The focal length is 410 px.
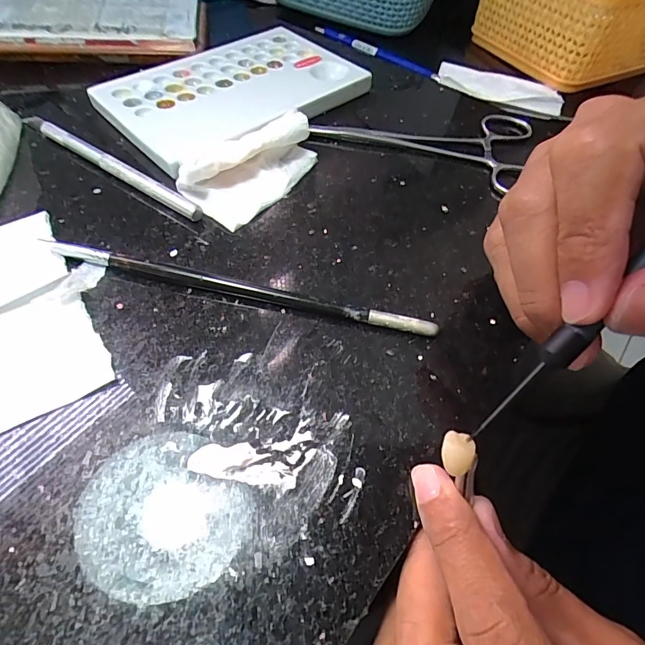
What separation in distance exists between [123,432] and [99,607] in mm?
49

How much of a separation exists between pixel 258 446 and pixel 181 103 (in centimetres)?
20.9

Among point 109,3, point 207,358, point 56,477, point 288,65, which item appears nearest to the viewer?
point 56,477

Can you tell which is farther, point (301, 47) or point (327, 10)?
point (327, 10)

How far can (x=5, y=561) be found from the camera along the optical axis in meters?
0.12

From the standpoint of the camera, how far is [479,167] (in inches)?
9.23

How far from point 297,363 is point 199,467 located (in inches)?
1.98

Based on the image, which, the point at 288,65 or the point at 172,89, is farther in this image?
the point at 288,65

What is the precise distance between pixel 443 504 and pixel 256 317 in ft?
0.32

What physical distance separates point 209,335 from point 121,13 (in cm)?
28.6

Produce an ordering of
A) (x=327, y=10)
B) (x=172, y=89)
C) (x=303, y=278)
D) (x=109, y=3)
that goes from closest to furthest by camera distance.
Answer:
(x=303, y=278) → (x=172, y=89) → (x=109, y=3) → (x=327, y=10)

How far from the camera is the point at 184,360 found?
15.6 centimetres

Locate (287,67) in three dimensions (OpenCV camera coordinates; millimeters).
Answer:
(-23, -172, 275)

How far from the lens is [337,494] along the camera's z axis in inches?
5.19

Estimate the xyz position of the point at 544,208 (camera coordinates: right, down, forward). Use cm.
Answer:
(6.3, -3.2, 11.6)

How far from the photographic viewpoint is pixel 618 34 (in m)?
0.30

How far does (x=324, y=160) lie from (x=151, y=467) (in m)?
0.18

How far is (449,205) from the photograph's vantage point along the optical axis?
0.22 metres

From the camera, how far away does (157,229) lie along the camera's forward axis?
0.640 feet

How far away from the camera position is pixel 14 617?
0.361 feet

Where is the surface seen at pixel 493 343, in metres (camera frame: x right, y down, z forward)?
(0.071, 0.009, 0.169)

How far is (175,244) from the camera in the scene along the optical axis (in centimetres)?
19.1
